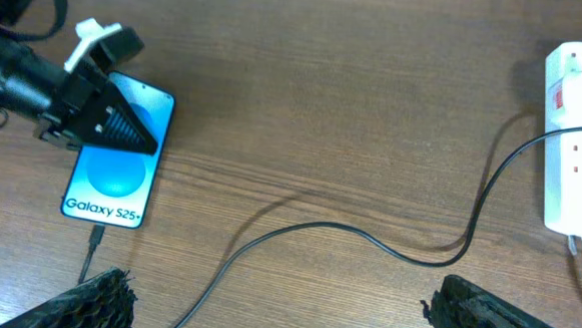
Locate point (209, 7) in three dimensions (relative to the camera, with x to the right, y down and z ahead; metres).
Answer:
(-0.107, -0.206, 0.429)

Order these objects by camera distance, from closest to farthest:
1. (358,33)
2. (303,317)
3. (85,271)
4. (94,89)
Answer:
(94,89) → (303,317) → (85,271) → (358,33)

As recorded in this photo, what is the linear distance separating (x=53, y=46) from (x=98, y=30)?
0.170 m

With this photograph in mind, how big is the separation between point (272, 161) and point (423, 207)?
0.541 ft

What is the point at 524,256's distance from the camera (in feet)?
1.044

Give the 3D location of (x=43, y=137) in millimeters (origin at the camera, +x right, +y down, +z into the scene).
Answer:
(-232, -24, 299)

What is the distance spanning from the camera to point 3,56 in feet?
0.820

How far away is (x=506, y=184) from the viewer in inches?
13.42

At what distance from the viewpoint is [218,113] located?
38.0cm

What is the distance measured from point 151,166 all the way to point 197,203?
6.4cm

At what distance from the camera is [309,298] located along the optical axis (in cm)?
31.6

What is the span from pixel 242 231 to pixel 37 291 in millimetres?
223

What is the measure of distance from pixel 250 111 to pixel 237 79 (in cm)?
4.7

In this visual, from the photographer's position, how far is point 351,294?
31.5 centimetres

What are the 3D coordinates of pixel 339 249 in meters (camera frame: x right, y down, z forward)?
(0.048, 0.086, 0.328)

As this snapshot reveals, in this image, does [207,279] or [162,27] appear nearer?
[207,279]

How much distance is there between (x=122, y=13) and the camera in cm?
43.3

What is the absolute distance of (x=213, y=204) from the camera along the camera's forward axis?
0.348 m

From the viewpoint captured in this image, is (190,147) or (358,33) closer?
(190,147)

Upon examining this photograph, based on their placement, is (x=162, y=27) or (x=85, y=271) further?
(x=162, y=27)

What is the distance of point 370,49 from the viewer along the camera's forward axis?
1.304 ft

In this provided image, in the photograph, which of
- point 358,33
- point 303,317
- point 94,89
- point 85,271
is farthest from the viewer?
point 358,33

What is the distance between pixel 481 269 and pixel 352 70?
0.253 m
